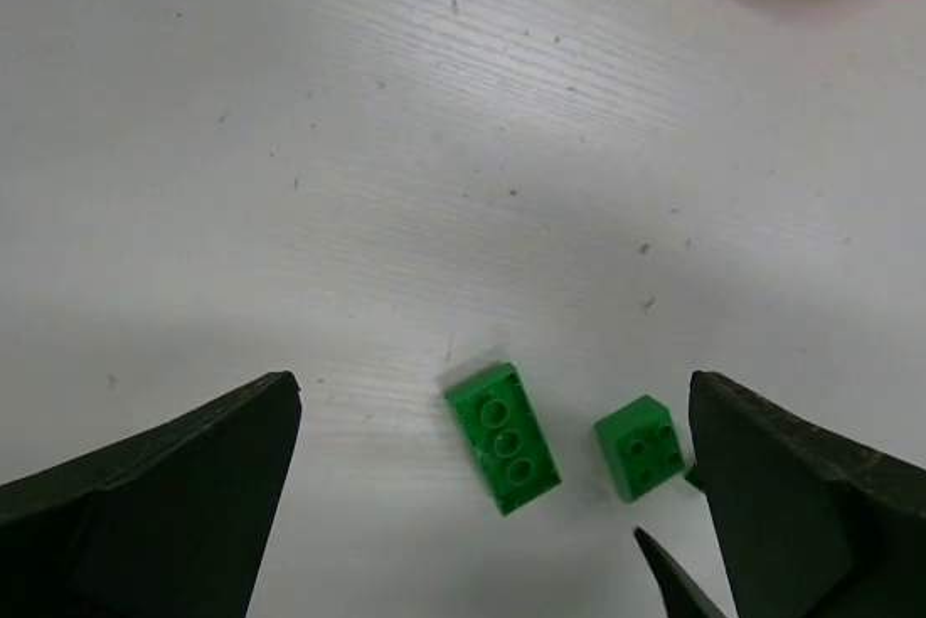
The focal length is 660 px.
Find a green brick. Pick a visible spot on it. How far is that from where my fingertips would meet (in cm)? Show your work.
Where the fingertips would meet: pixel (489, 386), depth ≈ 14.9 cm
Green brick: pixel (489, 404), depth ≈ 27.8 cm
Forward = object depth - fingertip depth = 27.8 - 14.9 = 12.9 cm
Right of the fingertips ≈ -0.5 cm
Down from the fingertips ≈ 2.2 cm
Total distance = √(forward² + right² + down²) = √(12.9² + (-0.5)² + 2.2²) = 13.1 cm
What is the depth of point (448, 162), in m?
0.257
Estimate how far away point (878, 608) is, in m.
0.074
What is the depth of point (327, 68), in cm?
23.2
